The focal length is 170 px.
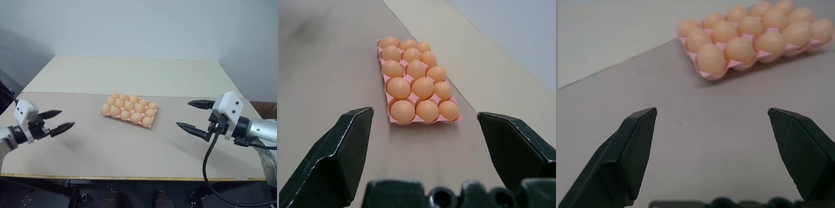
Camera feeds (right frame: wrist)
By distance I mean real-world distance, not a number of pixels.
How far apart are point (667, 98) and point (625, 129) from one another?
16.4 cm

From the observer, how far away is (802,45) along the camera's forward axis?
24.2cm

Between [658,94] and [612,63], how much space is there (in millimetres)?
120

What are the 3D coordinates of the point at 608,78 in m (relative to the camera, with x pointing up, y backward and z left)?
(0.041, -0.265, 0.138)

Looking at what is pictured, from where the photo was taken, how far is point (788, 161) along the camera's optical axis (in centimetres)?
8.3

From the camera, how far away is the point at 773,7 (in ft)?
0.988

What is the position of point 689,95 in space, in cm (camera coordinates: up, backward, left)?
(1.3, -23.3, 0.9)

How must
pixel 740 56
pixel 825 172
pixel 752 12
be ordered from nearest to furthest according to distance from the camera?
1. pixel 825 172
2. pixel 740 56
3. pixel 752 12

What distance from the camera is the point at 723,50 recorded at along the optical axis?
244 millimetres

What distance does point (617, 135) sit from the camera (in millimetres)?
67

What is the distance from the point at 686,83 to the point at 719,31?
93 millimetres

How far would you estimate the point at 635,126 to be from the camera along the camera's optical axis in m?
0.071

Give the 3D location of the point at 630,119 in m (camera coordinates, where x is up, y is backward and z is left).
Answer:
(-0.006, -0.075, 0.029)

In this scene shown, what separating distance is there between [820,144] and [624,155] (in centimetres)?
7.3

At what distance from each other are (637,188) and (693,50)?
0.217m

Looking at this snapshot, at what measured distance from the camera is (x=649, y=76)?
0.263 meters

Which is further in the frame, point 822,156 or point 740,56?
point 740,56

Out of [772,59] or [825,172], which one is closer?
[825,172]

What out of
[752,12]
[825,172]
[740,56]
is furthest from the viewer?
[752,12]

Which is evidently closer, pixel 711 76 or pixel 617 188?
pixel 617 188

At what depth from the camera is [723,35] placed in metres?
0.253

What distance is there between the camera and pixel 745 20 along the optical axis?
10.31 inches
